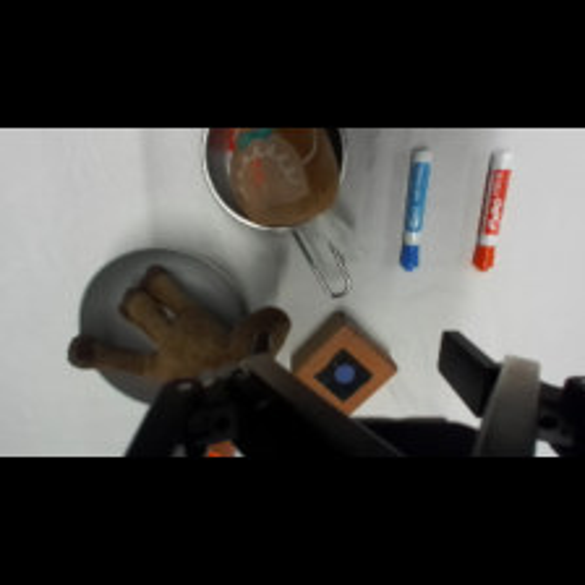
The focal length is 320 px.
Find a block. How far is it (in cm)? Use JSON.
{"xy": [340, 361], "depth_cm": 35.8}
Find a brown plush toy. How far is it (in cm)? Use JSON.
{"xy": [191, 343], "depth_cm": 29.0}
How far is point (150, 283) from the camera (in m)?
0.338
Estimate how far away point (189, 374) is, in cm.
30.2
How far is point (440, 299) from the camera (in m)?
0.377
